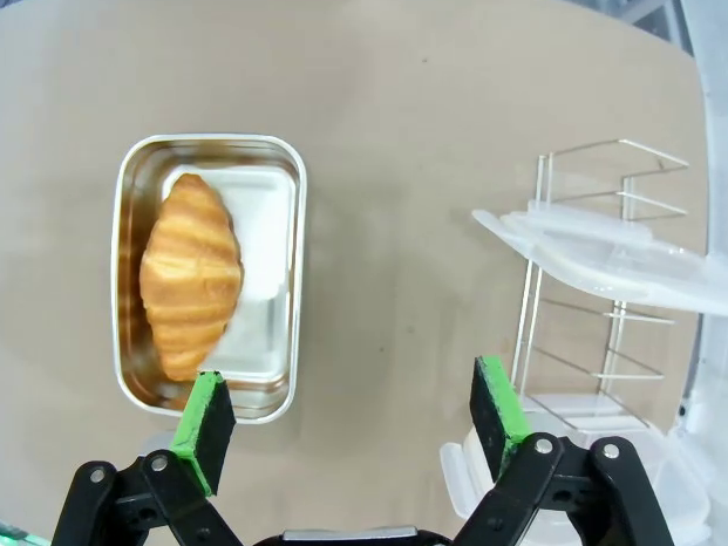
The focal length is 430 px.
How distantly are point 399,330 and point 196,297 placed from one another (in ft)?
0.490

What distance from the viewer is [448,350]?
0.322 m

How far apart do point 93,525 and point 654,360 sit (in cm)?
43.9

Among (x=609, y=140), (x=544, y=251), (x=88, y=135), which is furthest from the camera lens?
(x=609, y=140)

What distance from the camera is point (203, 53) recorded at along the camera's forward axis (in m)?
0.300

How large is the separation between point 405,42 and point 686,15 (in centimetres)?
71.0

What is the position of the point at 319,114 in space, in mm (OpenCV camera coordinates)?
(-34, -121, 309)

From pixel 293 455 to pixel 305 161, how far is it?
228 mm

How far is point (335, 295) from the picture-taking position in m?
0.314

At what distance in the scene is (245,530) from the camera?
0.312 m

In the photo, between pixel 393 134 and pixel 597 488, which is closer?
pixel 597 488

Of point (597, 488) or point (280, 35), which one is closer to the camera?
point (597, 488)

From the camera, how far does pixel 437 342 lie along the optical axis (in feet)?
1.054

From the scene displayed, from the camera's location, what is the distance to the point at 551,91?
32.3 centimetres

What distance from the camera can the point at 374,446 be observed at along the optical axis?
1.046 feet

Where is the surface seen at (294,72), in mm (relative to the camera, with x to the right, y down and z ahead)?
(-54, -158, 306)

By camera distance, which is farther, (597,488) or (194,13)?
(194,13)

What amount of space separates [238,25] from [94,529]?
35.3 cm

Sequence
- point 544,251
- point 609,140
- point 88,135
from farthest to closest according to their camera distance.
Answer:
point 609,140
point 88,135
point 544,251

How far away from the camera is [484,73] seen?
1.042ft

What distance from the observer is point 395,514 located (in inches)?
12.67

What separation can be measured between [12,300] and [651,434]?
2.071 ft

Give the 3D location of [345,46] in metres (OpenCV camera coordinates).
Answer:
(-0.015, -0.182, 0.308)
